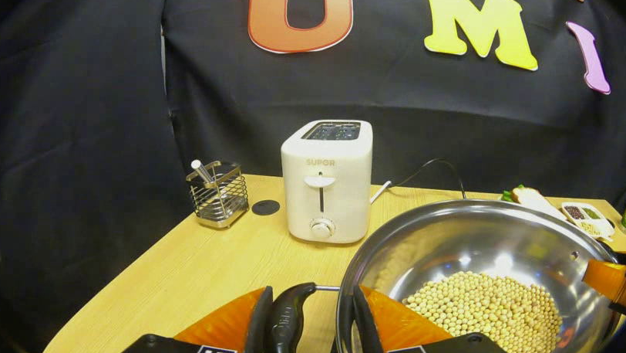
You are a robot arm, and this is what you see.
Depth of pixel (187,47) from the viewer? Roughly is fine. 53 centimeters or so.
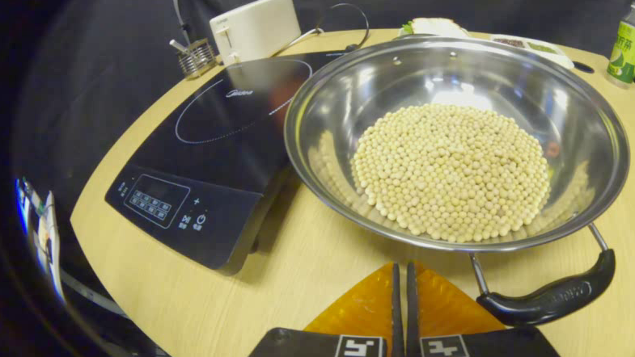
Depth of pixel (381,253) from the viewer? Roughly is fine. 18 centimeters or so.
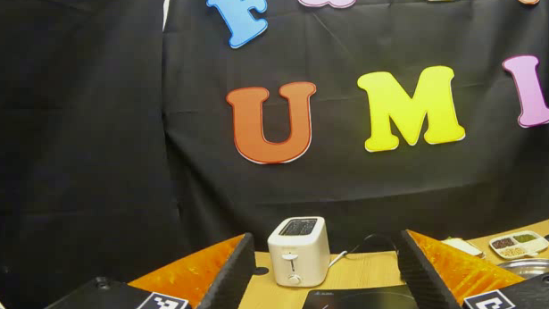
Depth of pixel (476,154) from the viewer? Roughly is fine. 76 centimeters or so.
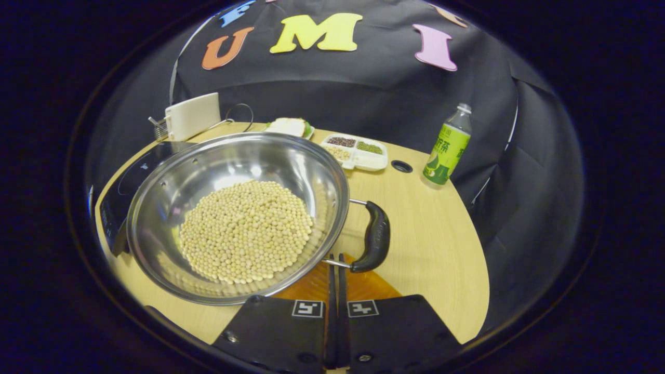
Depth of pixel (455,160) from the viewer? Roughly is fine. 26 centimeters or so.
